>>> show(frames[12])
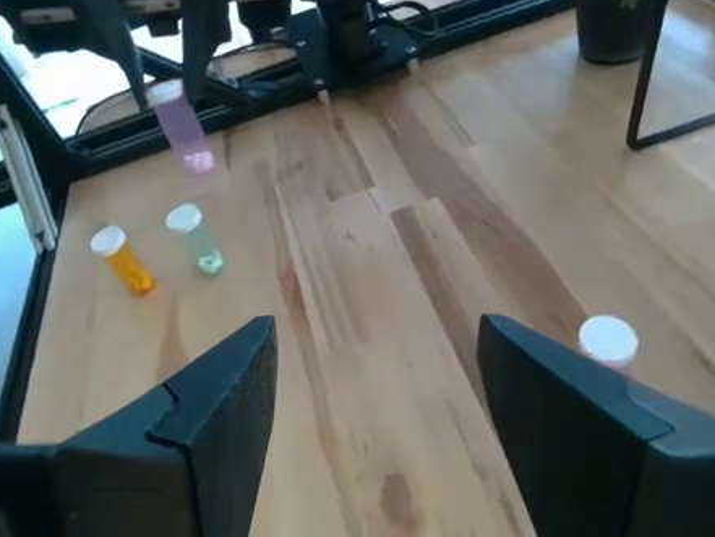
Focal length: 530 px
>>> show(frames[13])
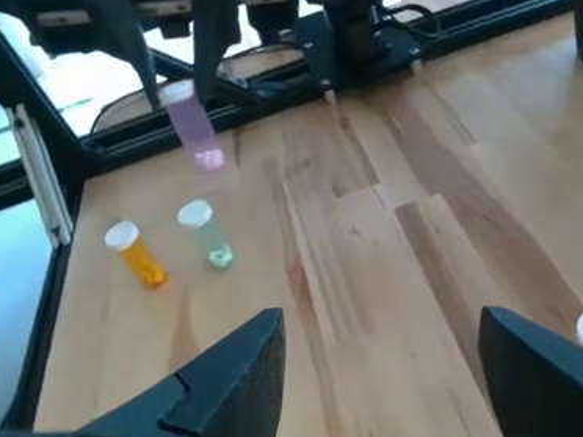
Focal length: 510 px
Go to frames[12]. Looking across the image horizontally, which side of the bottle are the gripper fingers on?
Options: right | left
right
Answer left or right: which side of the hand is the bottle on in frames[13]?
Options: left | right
left
